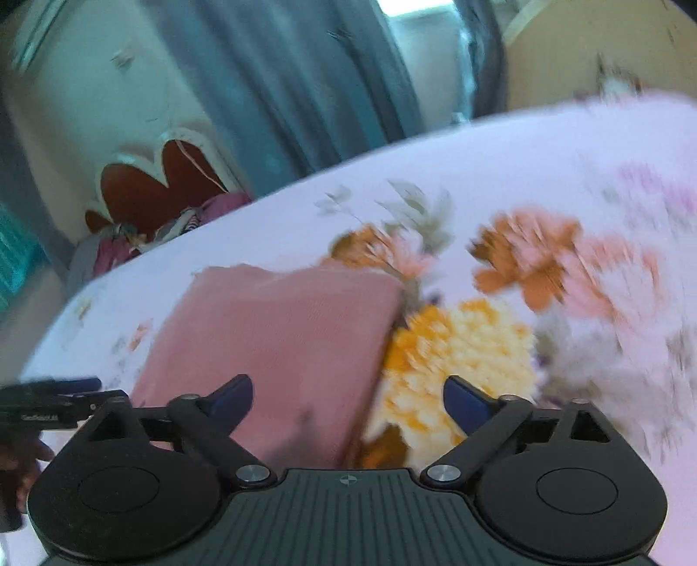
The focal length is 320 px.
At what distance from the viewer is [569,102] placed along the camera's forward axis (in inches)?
32.42

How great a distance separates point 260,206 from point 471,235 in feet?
1.104

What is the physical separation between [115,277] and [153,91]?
1.154 meters

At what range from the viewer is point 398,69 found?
88.5 cm

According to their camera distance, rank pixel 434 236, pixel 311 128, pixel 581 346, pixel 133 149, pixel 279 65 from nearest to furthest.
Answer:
pixel 581 346
pixel 434 236
pixel 279 65
pixel 311 128
pixel 133 149

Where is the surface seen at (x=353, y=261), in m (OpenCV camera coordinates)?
(0.004, -0.036, 0.285)

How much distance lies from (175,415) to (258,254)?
30.8cm

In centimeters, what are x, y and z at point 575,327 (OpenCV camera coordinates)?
(13.3, 1.5, 15.6)

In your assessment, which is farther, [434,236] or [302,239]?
[302,239]

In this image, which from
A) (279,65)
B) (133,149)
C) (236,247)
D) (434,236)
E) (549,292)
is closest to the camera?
(549,292)

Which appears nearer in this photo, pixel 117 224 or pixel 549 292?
pixel 549 292

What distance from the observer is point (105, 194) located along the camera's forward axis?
1571 millimetres

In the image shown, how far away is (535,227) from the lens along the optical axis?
0.221m

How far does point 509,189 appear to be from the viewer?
263 millimetres

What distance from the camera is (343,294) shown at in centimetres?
25.9

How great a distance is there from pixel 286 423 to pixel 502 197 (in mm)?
258

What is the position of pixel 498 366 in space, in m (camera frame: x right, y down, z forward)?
(0.084, 0.036, 0.165)

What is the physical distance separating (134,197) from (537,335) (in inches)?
80.84

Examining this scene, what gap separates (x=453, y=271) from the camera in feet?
0.753

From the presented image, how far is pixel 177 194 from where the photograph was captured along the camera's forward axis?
1509mm

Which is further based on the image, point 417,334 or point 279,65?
point 279,65

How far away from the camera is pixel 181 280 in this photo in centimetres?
42.0

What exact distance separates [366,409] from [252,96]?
4.292 feet
